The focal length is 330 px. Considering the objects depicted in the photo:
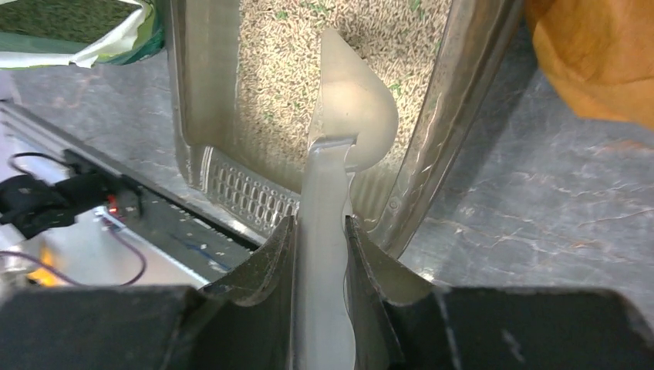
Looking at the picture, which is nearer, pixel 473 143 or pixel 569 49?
pixel 569 49

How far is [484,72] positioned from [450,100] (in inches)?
1.15

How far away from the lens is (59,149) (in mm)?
622

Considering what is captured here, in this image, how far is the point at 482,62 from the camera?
0.635ft

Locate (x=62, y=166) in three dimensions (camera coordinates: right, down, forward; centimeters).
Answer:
(-50.4, -3.8, 62.9)

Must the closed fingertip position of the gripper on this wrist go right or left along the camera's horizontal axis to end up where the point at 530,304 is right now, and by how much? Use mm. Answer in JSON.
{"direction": "right", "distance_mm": 23}

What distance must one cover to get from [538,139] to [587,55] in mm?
85

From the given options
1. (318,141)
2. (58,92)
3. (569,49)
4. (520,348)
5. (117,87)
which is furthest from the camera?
(58,92)

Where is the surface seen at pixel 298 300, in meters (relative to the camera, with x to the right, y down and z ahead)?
(-0.009, 0.039, 0.113)

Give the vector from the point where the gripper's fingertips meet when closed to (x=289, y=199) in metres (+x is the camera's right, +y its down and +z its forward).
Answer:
(-0.032, -0.005, 0.164)

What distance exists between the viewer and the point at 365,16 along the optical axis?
277 mm

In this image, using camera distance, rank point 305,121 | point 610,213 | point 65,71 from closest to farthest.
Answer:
point 610,213
point 305,121
point 65,71

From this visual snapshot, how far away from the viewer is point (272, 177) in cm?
39.9

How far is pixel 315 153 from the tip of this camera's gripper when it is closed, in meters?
0.033

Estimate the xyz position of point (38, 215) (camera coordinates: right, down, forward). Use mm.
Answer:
(-418, 43, 480)

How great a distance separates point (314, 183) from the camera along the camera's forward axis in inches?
5.64

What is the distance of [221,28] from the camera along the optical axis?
32.7cm

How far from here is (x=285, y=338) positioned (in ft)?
0.322

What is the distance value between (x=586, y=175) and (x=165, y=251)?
0.598 meters

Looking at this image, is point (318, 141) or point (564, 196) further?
point (564, 196)

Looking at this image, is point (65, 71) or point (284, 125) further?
point (65, 71)

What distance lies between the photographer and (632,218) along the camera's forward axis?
25.3 cm

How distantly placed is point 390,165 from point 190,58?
0.215 metres

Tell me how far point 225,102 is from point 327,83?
9.43 inches

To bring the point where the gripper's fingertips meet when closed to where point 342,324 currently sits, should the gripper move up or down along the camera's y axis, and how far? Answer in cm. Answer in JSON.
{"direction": "down", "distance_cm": 2.8}

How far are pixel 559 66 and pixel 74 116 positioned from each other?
673 millimetres

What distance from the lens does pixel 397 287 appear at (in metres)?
0.074
